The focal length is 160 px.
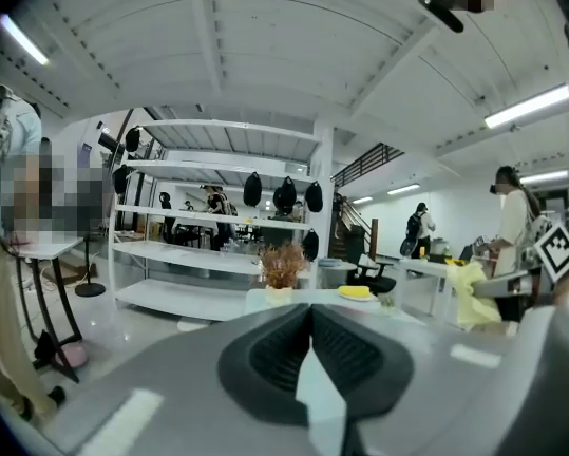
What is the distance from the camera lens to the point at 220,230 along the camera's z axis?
274.2cm

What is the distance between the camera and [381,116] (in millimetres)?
1918

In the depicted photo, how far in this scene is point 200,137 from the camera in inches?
59.67

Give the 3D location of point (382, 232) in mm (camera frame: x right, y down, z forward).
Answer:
(3341, 176, 4806)

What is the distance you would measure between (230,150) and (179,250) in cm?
127.6

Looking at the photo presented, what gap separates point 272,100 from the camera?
1880mm

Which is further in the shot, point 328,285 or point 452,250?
point 452,250

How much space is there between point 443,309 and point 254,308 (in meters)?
1.409

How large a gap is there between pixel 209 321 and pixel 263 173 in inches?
56.57

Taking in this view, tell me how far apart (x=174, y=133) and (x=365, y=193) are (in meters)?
5.901

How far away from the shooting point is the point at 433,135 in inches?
73.76

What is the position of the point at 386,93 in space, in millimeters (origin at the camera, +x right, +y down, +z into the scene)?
(1299, -1809, 1444)

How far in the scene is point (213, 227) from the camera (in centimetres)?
258.9

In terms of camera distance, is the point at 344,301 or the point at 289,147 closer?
the point at 344,301

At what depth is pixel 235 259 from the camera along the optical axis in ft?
5.039

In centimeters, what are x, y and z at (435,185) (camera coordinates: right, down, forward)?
(401.0, -115.8, 306.4)

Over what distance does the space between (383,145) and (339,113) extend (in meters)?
2.896

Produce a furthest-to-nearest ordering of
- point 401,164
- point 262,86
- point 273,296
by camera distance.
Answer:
point 401,164
point 262,86
point 273,296

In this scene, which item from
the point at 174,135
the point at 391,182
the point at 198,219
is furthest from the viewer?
the point at 391,182

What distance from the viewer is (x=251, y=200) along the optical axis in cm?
125.6

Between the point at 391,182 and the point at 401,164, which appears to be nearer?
the point at 401,164

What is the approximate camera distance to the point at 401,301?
128.8 centimetres

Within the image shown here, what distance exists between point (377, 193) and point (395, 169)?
1498mm
